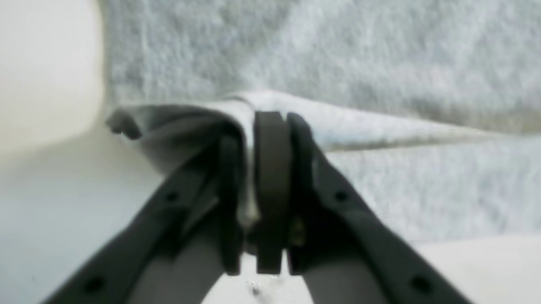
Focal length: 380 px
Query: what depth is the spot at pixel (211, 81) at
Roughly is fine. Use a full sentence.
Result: The camera sees the spot at pixel (211, 81) at a depth of 196 mm.
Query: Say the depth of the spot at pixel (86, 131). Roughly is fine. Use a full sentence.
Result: The camera depth at the spot at pixel (86, 131) is 187 mm.
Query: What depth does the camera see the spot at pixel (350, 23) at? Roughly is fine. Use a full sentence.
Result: The estimated depth of the spot at pixel (350, 23) from the camera is 204 mm.
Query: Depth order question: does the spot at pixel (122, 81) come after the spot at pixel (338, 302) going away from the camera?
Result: Yes
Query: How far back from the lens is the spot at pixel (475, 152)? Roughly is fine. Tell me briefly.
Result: The spot at pixel (475, 152) sits 194 mm from the camera.
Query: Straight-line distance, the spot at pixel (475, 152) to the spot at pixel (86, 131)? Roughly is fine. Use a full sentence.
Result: distance from the spot at pixel (475, 152) to the spot at pixel (86, 131) is roughly 197 mm
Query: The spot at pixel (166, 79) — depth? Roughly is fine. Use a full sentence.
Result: In this image, the depth of the spot at pixel (166, 79) is roughly 194 mm.
